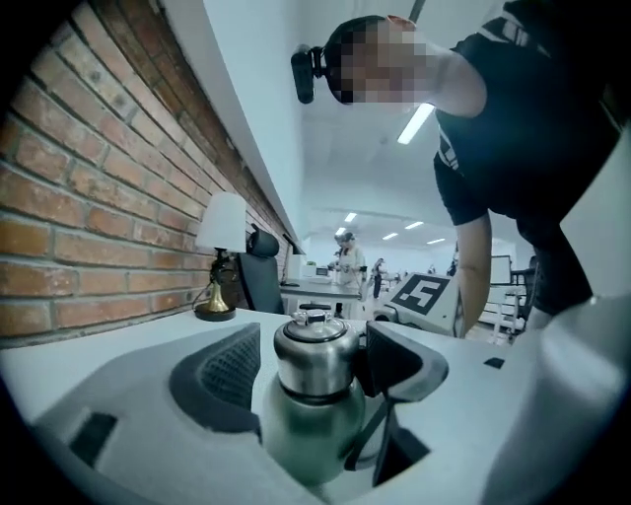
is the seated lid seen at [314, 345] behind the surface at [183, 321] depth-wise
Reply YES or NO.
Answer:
NO.
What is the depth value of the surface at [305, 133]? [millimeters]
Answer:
Roughly 2045 millimeters.
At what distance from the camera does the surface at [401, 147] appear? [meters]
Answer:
Roughly 2.047 meters.
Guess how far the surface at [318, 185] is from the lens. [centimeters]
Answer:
Roughly 276.9 centimeters.
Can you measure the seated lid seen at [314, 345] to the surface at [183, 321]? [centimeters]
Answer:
Roughly 43.6 centimeters.
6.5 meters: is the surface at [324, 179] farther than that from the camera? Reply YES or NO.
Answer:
NO.
